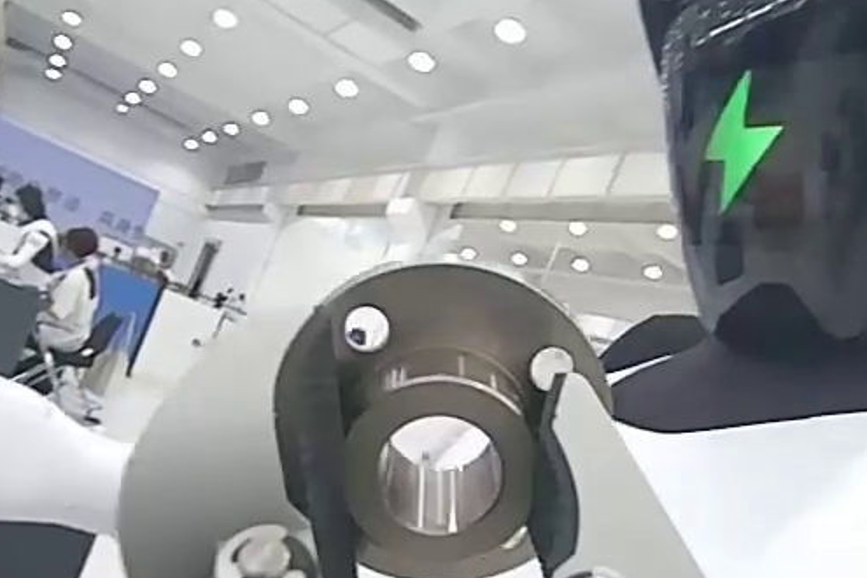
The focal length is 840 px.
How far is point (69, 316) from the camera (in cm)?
469.0
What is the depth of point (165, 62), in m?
7.931
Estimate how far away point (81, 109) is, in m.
7.817
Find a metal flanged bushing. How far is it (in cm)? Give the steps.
Pixel: (445, 389)
Opposite edges: (459, 266), (488, 575)
Apparent size = sqrt((488 - 459)**2 + (575 - 266)**2) = 310 px
Physical size ~ 5.1 cm
Distance from the camera = focal length * physical size / apparent size = 840 * 5.1 / 310 = 13.8 cm
